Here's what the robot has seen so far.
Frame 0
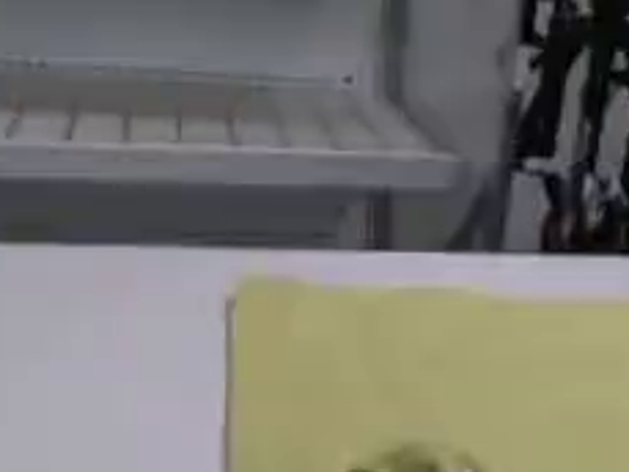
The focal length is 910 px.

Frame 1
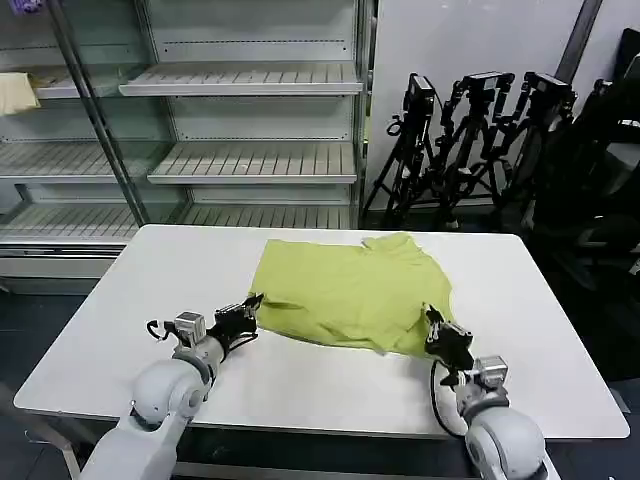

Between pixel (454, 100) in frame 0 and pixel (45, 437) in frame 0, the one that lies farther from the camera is pixel (454, 100) in frame 0.
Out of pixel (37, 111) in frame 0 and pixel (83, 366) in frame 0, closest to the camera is pixel (83, 366) in frame 0.
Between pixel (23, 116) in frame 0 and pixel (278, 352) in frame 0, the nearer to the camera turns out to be pixel (278, 352) in frame 0.
